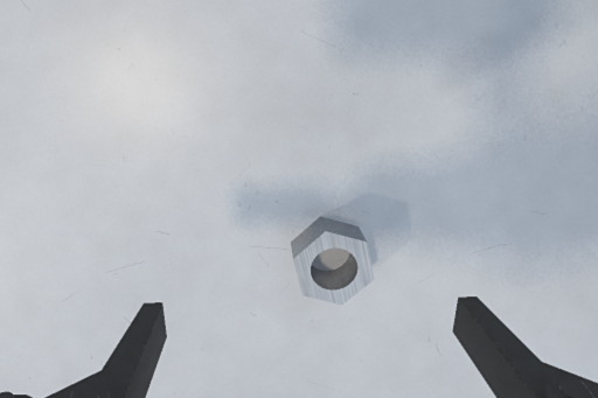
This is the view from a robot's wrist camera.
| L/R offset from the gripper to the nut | Right 2.2 cm. |
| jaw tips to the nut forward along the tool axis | 7.2 cm. |
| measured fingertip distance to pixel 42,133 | 13.7 cm. |
